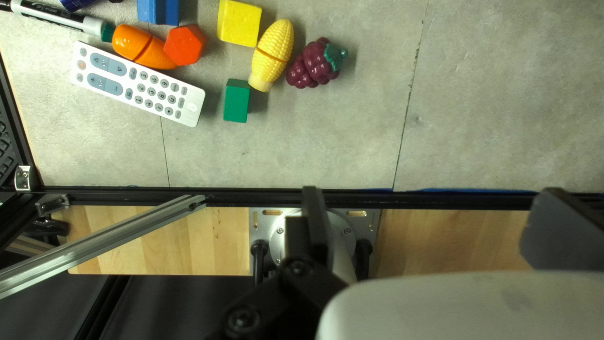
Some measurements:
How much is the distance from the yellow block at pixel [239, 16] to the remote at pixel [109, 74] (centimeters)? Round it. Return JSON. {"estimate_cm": 16}
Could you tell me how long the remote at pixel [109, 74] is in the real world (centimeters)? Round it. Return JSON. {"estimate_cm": 15}
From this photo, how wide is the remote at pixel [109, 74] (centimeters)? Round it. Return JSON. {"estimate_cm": 5}
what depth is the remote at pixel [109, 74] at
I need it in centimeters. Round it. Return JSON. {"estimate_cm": 42}
